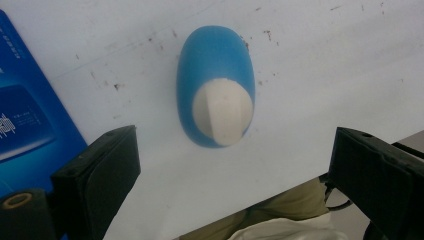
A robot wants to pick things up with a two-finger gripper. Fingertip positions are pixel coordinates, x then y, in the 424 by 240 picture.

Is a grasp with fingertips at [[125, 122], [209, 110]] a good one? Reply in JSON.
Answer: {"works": false, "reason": "finger_hits_object"}

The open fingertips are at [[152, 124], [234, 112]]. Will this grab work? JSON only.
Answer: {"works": false, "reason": "finger_hits_object"}

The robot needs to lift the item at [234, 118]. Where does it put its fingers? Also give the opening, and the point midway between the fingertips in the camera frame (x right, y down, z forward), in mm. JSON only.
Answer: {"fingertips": [[160, 90], [260, 86]], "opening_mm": 62, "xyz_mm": [0, -19, 134]}

